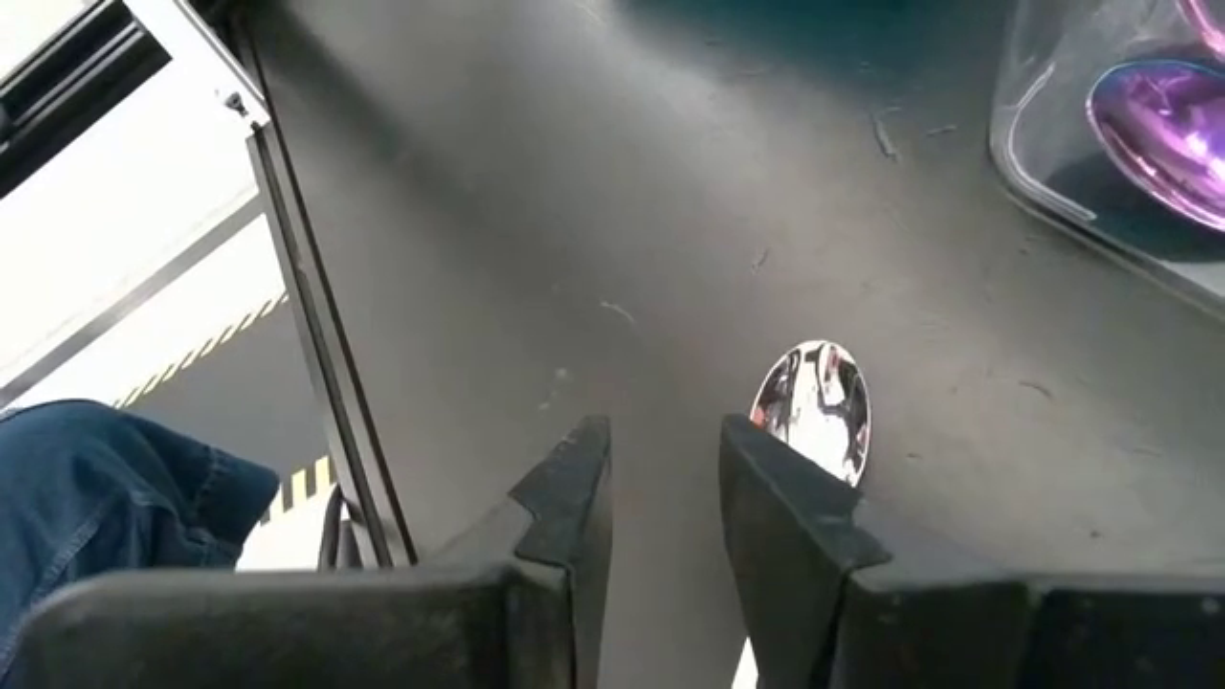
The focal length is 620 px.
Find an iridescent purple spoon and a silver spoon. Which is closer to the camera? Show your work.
Iridescent purple spoon: at (1155, 106), depth: about 15.7 cm
Silver spoon: at (824, 433), depth: about 18.3 cm
Comparison: 15.7 < 18.3
Closer to the camera: iridescent purple spoon
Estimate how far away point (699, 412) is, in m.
0.211
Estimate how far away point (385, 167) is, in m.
0.295
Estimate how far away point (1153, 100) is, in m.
0.157
